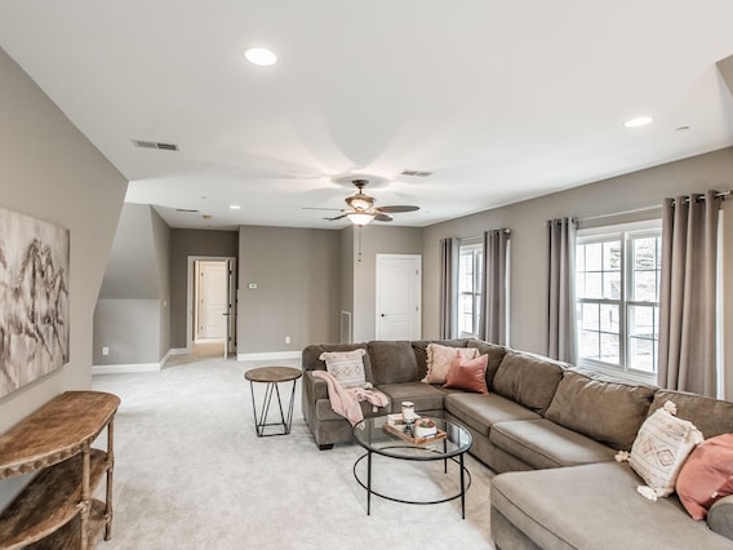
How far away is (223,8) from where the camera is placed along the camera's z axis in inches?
64.3

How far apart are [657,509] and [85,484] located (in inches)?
110

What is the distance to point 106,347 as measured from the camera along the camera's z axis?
694 cm

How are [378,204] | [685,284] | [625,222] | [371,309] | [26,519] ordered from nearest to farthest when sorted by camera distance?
1. [26,519]
2. [685,284]
3. [625,222]
4. [378,204]
5. [371,309]

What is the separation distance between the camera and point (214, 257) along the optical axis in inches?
345

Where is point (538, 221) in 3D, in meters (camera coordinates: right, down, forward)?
(2.10, -0.65, 5.14)

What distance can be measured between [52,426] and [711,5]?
3.45 m

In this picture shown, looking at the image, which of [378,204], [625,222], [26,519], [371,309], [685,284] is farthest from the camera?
[371,309]

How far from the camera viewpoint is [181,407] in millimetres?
5154

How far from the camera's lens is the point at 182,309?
8586mm

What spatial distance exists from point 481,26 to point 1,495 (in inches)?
121

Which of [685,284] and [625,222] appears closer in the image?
[685,284]

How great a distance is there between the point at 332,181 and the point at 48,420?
3073 millimetres

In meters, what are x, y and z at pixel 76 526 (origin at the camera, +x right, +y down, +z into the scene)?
(-1.44, 1.25, 2.09)

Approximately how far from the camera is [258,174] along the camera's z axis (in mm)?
4111

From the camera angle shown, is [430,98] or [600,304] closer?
[430,98]

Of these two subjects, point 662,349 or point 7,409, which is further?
point 662,349

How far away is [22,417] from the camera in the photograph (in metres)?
2.21

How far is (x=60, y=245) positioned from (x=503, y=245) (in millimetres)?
4859

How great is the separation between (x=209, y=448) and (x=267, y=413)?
3.38ft

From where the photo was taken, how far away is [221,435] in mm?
4214

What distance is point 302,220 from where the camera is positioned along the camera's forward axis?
728 centimetres

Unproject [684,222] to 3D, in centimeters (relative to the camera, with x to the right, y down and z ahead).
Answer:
(259, -43, 344)
